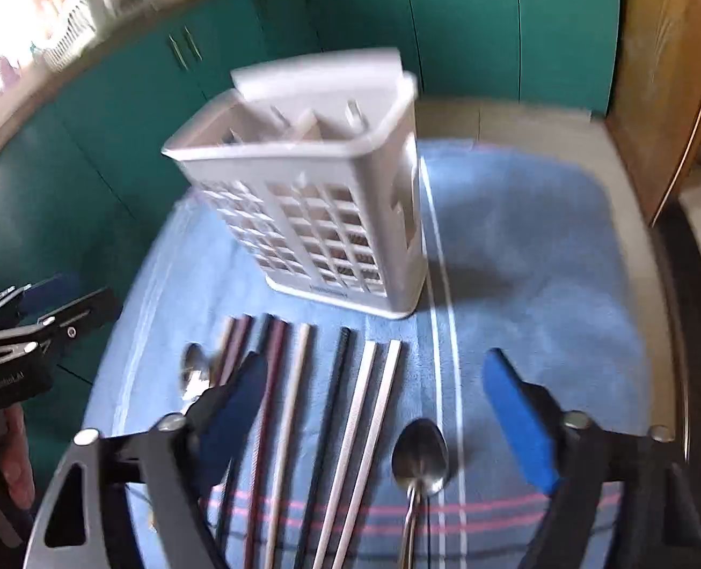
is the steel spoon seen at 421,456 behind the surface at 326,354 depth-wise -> no
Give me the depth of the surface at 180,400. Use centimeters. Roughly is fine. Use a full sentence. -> The surface at 180,400 is at a depth of 26 cm.
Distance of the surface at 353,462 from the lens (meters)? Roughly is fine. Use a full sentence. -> Seen from the camera, the surface at 353,462 lies at a depth of 0.20 m.
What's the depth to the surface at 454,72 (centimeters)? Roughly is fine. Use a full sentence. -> From where the picture was taken, the surface at 454,72 is about 111 cm away.
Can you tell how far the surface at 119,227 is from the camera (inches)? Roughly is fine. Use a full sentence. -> The surface at 119,227 appears at a camera distance of 23 in.
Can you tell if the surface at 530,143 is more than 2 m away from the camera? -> no
